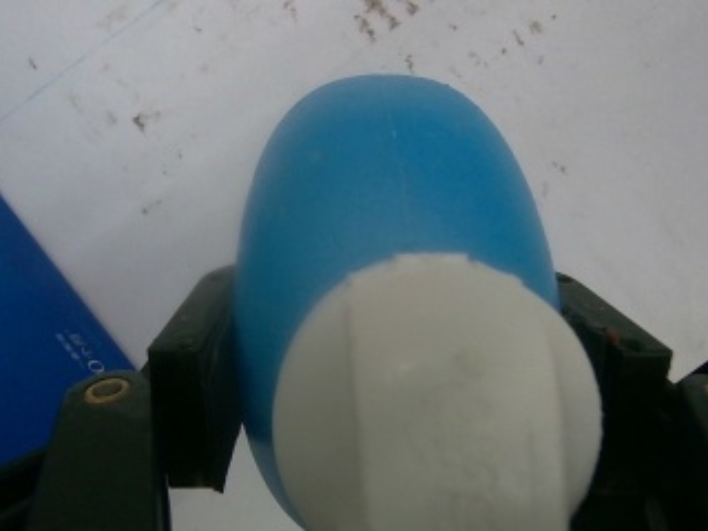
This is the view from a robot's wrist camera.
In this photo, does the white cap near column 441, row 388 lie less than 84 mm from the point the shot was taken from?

yep

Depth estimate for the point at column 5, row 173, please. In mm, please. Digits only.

224

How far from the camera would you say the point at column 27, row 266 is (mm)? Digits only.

205

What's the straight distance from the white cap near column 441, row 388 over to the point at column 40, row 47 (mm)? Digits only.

260

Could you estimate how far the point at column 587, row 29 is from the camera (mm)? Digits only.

235

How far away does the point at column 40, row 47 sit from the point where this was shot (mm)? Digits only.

222

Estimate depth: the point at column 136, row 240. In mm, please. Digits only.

229

